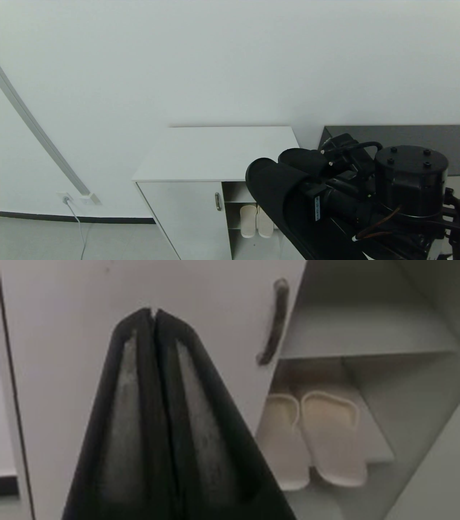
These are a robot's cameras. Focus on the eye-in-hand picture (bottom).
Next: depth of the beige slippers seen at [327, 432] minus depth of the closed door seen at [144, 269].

16.1 inches

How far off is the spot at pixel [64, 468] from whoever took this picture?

21.9 inches

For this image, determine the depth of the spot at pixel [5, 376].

17.3 inches

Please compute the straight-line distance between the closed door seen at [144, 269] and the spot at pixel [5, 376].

5.8 inches

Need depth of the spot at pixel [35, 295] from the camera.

15.5 inches

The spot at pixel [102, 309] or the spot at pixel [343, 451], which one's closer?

the spot at pixel [102, 309]

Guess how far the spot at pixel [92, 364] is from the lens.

18.2 inches

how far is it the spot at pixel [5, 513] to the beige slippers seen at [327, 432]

23.4 inches

